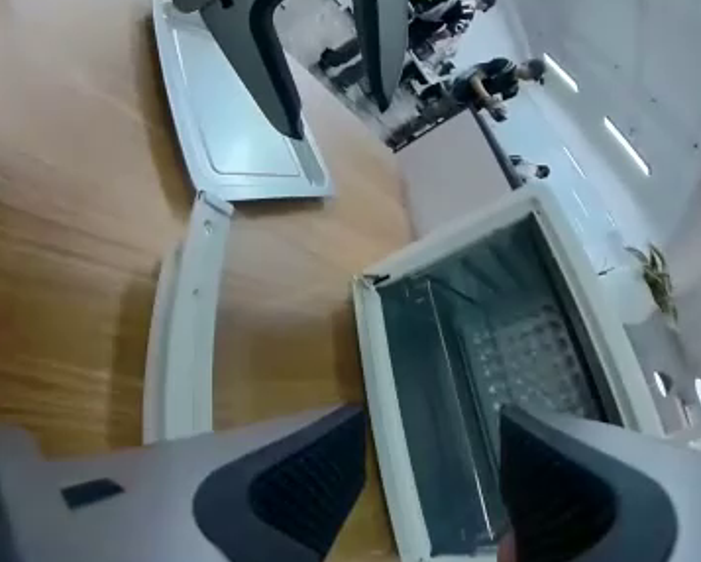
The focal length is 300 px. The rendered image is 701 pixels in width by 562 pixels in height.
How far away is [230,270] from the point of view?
0.869 feet

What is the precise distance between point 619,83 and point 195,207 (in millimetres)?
5315

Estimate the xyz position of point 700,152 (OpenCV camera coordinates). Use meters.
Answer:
(3.896, -1.526, 1.715)

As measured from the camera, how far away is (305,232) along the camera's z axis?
1.185ft

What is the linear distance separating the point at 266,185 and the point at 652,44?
435.9 cm

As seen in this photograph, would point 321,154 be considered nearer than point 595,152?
Yes

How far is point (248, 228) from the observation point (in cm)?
29.7

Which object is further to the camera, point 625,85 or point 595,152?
point 595,152

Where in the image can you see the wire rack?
[537, 350]

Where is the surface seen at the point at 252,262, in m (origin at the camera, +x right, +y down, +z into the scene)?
(-0.093, -0.017, 0.286)

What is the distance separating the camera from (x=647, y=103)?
224.8 cm

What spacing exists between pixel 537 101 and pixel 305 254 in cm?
597.7

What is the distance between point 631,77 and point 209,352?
16.679 feet

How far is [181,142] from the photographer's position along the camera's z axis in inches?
9.75

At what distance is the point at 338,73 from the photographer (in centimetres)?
267.3

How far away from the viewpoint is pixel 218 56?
342 millimetres

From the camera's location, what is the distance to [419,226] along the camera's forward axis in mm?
648

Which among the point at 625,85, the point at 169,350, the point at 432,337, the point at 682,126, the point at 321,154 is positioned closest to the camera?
the point at 169,350
